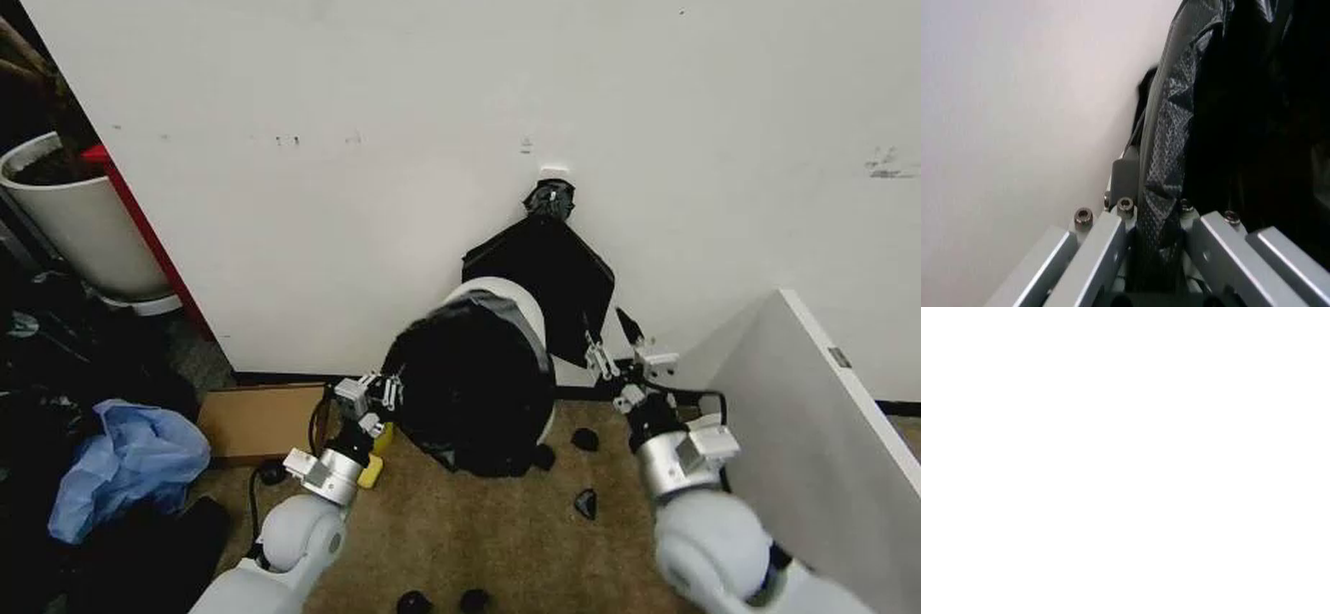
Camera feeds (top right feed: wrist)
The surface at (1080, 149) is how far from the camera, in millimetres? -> Looks like 342 millimetres.
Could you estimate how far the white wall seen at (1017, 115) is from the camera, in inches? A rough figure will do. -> Depth: 12 inches.
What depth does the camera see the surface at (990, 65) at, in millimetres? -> 271 millimetres, roughly.
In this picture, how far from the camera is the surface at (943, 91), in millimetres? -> Somewhere near 261 millimetres.
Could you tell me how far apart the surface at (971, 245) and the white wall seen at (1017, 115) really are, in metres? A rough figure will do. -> It comes to 0.18 metres.
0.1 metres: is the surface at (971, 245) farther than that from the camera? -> Yep
